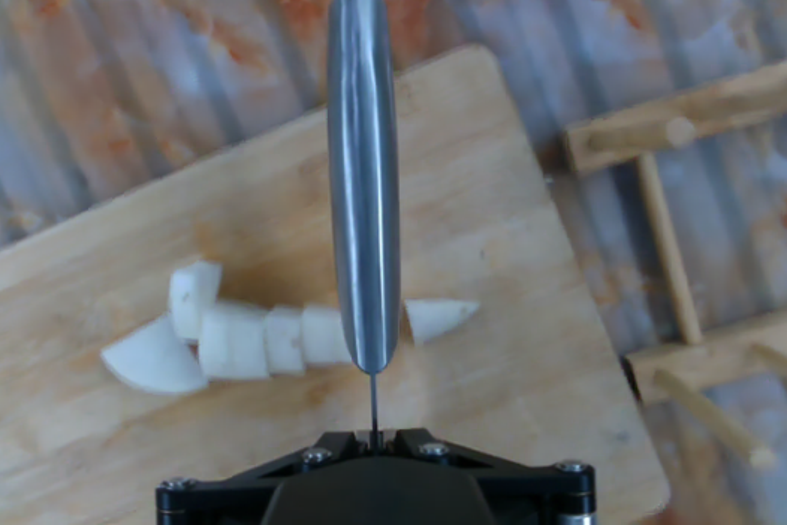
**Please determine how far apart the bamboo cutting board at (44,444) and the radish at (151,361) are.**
7.7 cm

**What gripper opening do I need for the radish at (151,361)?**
3.4 cm

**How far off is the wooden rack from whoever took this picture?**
31.0 cm

